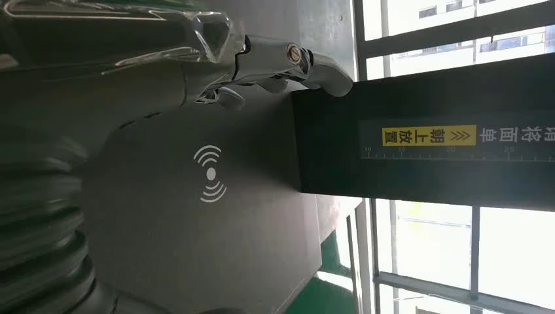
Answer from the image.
viewer distance to the point at <96, 180> (cm) = 17.5
